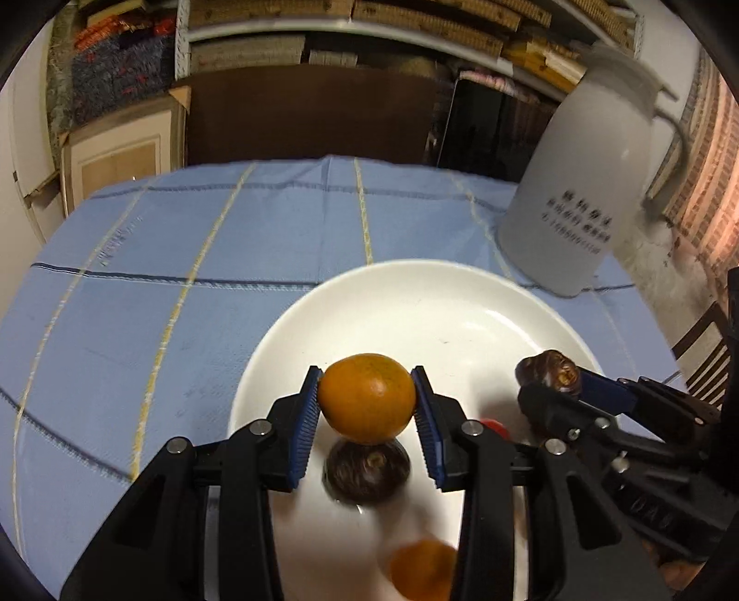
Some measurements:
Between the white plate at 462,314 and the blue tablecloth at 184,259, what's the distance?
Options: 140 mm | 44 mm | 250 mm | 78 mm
250 mm
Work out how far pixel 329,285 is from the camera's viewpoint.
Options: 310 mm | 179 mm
179 mm
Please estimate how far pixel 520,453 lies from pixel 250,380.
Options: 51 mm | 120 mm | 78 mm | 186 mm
120 mm
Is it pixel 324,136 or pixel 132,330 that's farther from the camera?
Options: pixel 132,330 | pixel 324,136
pixel 324,136
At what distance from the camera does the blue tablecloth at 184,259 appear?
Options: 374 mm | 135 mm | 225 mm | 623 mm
225 mm
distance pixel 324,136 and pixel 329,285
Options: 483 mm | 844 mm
844 mm
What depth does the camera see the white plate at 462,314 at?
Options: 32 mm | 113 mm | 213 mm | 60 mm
213 mm
